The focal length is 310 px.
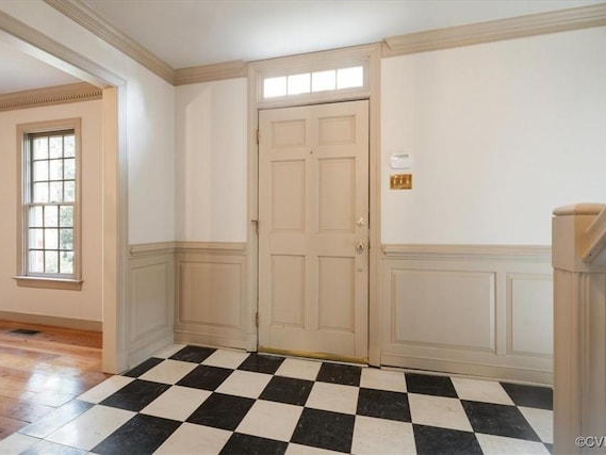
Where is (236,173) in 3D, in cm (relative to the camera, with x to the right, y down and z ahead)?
(-59, -49, 276)

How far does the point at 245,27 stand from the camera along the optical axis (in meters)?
2.25

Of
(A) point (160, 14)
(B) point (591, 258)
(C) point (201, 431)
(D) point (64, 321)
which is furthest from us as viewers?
(D) point (64, 321)

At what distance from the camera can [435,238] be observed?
7.75 ft

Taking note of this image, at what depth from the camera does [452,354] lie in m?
2.34

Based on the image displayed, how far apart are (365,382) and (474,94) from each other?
7.42 feet

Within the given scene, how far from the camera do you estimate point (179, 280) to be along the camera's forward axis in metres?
2.93

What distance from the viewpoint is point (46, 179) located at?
3449 mm

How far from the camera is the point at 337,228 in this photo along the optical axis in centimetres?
255

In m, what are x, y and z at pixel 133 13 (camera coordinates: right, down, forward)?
(-1.16, -1.47, 2.11)

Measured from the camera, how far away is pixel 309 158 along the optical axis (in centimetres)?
259

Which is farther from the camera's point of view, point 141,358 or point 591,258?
point 141,358

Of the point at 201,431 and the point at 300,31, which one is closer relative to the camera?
the point at 201,431

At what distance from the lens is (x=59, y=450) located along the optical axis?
5.04ft

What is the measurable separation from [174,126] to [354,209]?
1883 mm

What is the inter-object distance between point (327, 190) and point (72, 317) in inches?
120

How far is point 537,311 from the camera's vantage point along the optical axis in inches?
86.8

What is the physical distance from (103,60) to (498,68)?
2.86 meters

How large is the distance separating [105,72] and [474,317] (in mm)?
3245

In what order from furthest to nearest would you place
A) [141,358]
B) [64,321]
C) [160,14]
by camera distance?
1. [64,321]
2. [141,358]
3. [160,14]

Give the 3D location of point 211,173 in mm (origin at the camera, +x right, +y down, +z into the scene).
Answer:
(-842, -499, 2822)

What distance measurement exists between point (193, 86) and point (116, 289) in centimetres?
190

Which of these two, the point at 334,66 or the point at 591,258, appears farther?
the point at 334,66
